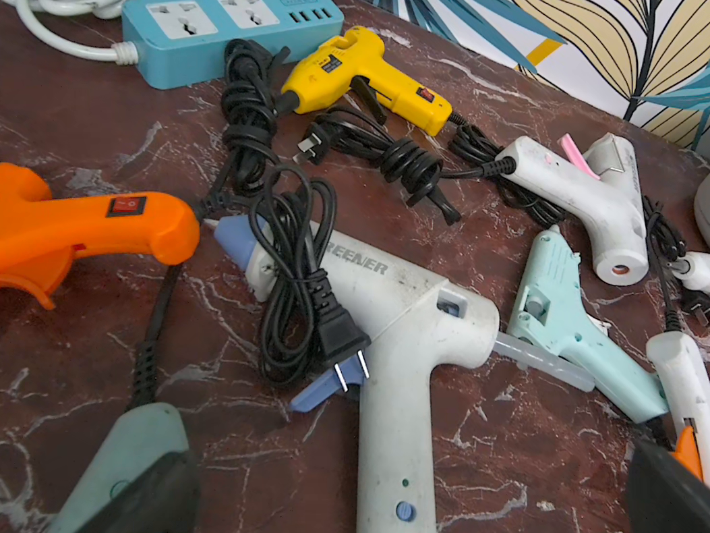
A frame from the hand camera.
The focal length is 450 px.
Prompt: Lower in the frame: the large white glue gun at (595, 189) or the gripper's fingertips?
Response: the gripper's fingertips

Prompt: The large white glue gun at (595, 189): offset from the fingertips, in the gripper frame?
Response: right 147mm / down 62mm / forward 269mm

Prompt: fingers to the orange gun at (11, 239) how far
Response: 202mm

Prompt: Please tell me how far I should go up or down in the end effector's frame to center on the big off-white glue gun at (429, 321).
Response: down 73mm

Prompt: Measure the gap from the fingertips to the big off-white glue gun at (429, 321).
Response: 151mm

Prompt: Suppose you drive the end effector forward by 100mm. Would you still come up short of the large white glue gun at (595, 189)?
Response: yep

